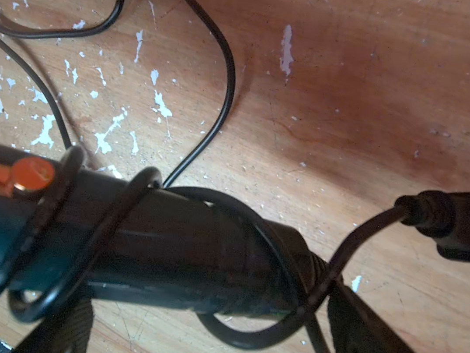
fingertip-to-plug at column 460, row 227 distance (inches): 3.6
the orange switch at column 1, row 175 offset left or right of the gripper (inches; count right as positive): -2.0
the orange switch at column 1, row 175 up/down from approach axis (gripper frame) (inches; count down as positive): -1.9
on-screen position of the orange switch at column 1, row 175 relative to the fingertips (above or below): above
